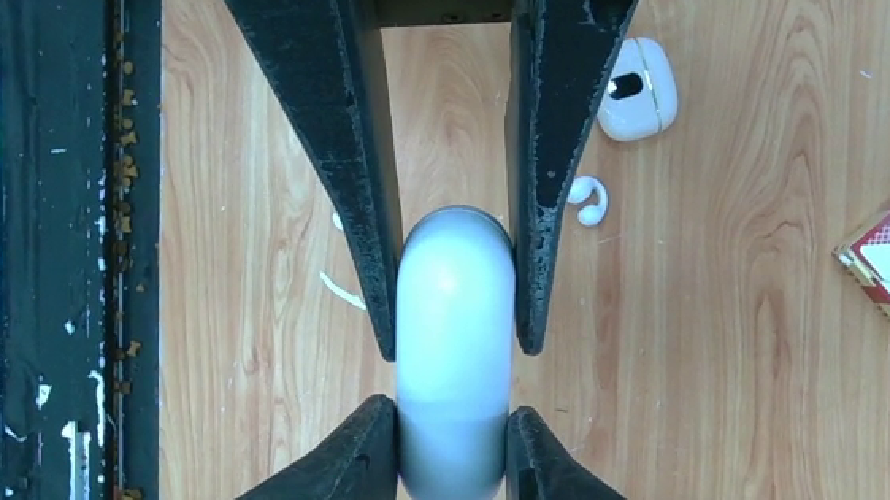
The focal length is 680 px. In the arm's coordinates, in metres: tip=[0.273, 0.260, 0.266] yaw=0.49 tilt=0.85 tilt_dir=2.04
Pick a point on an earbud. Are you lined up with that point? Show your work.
Earbud: pixel (590, 219)
Going straight down, the gripper lands at: (451, 416)
Offset right in the picture ≈ 0.074 m
Offset up in the picture ≈ 0.077 m
Picture right, in the arm's axes = (cos(yaw), sin(yaw)) = (cos(0.49), sin(0.49)) = (0.882, 0.471)
Picture up, in the arm's axes = (-sin(yaw), cos(yaw)) = (-0.471, 0.882)
Move = offset right × picture right + offset up × picture up = 0.074 × (0.882, 0.471) + 0.077 × (-0.471, 0.882) = (0.029, 0.103) m
New position = tip + move = (0.273, 0.260) + (0.029, 0.103) = (0.302, 0.363) m
Distance to move = √(0.029² + 0.103²) = 0.107 m
Lined up (within 0.02 m)? 0.107 ≥ 0.02, so no
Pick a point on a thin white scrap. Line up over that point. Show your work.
Thin white scrap: pixel (343, 294)
Going straight down, the gripper lands at: (451, 416)
Offset right in the picture ≈ -0.070 m
Offset up in the picture ≈ 0.036 m
Picture right, in the arm's axes = (cos(yaw), sin(yaw)) = (cos(0.49), sin(0.49)) = (0.882, 0.471)
Picture up, in the arm's axes = (-sin(yaw), cos(yaw)) = (-0.471, 0.882)
Move = offset right × picture right + offset up × picture up = -0.070 × (0.882, 0.471) + 0.036 × (-0.471, 0.882) = (-0.079, -0.001) m
New position = tip + move = (0.273, 0.260) + (-0.079, -0.001) = (0.194, 0.259) m
Distance to move = √((-0.079)² + (-0.001)²) = 0.079 m
Lined up to begin with (within 0.02 m)? 0.079 ≥ 0.02, so no
